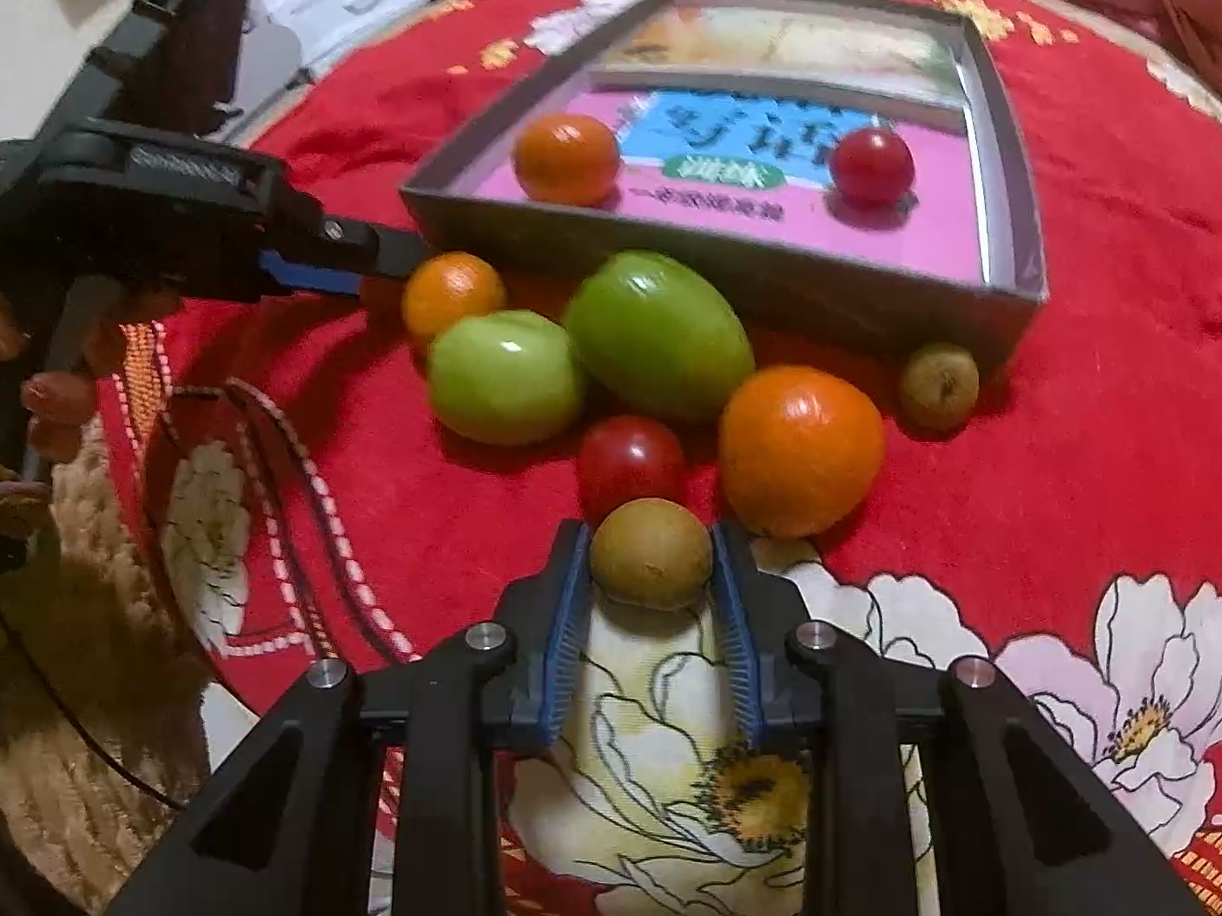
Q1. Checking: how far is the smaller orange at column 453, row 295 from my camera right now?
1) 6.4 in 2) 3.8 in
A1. 1)

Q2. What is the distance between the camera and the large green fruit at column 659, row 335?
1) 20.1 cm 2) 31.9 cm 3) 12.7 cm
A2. 3)

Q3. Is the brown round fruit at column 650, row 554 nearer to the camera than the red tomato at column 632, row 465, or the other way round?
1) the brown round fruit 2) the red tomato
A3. 1)

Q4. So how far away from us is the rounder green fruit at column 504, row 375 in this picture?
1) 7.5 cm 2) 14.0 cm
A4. 2)

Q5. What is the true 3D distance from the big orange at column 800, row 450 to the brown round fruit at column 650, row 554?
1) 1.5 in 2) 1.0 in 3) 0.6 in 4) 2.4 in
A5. 1)

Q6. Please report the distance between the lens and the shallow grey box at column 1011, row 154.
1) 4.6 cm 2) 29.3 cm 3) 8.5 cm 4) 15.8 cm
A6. 4)

